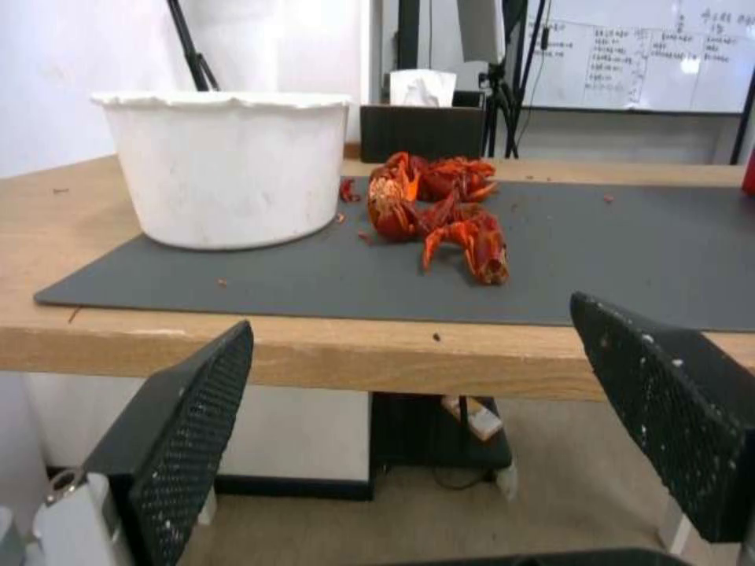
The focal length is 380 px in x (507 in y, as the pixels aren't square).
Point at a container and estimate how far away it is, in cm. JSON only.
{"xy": [229, 170], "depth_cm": 28.6}
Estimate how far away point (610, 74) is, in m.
2.42
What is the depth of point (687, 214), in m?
0.45
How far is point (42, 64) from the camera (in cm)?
77.3
